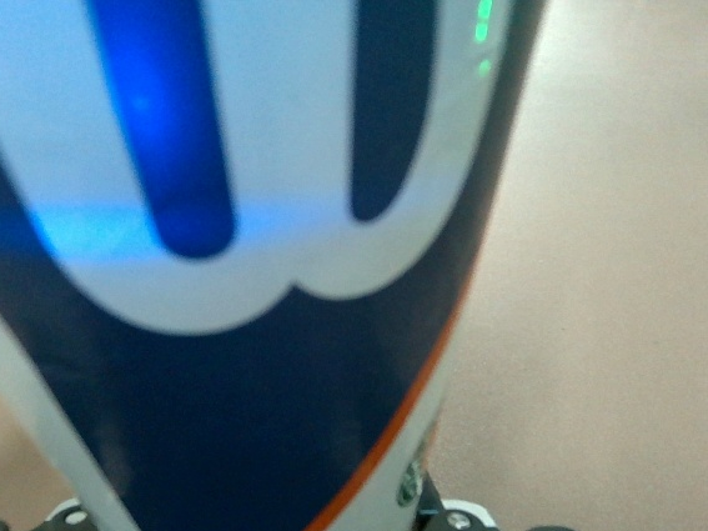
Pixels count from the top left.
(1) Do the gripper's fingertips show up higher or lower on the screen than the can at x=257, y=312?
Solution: Lower.
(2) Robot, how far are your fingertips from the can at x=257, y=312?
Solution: 125 mm.
